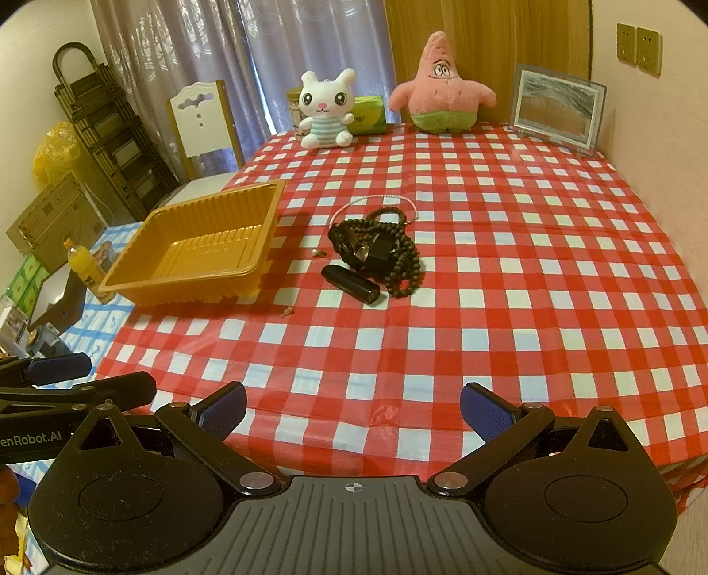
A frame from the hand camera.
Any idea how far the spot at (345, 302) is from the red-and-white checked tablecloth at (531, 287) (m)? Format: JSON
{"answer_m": 0.220}

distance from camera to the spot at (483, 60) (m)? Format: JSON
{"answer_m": 0.583}

